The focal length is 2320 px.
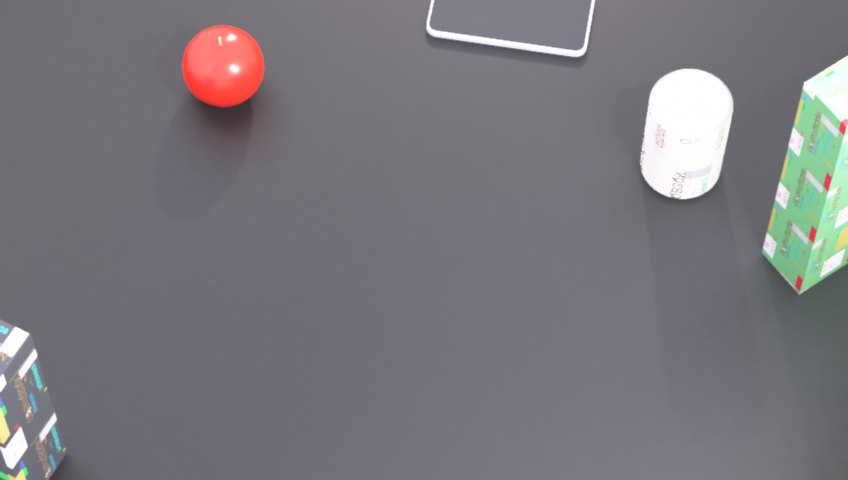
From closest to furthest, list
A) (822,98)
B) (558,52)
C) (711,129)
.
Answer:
(822,98) < (711,129) < (558,52)

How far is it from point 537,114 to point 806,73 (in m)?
0.26

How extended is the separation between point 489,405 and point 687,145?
28.9cm

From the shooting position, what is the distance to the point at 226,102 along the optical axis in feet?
7.05

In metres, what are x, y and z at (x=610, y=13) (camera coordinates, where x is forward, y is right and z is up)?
(2.237, 0.180, 0.219)

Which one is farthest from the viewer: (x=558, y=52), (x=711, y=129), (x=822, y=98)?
(x=558, y=52)

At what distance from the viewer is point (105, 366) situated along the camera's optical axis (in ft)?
6.70

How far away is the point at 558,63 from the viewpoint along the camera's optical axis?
220.7cm

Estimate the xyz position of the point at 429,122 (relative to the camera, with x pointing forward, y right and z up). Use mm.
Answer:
(2172, 5, 110)

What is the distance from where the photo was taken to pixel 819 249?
6.630 feet

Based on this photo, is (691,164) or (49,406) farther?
(691,164)

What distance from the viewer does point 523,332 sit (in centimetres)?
205.8

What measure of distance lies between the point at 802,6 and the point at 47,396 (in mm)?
835

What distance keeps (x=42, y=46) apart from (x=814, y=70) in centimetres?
73.7

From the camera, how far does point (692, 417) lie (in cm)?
201.6

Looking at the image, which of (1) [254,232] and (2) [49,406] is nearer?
(2) [49,406]

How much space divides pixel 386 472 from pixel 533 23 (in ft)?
1.60

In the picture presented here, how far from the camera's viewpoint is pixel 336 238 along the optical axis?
210.8 cm

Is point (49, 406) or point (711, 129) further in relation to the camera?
point (711, 129)

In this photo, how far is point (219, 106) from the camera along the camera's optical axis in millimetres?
2165

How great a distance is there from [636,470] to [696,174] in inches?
11.16

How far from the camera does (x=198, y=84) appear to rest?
2137 millimetres

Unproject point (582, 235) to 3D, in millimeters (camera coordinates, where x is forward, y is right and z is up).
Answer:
(2110, 144, 4)
